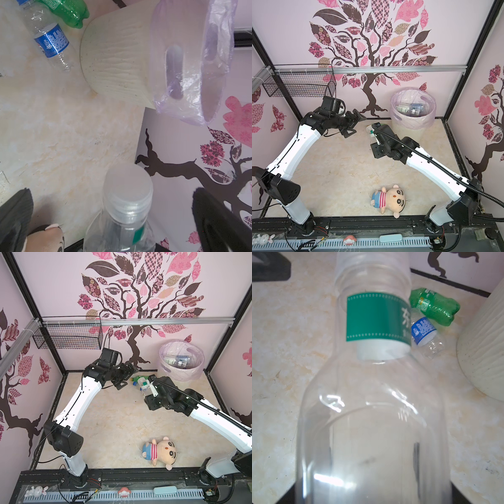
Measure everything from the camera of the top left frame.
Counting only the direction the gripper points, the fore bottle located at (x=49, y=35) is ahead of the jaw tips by 28.0 centimetres.
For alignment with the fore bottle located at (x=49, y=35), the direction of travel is left.
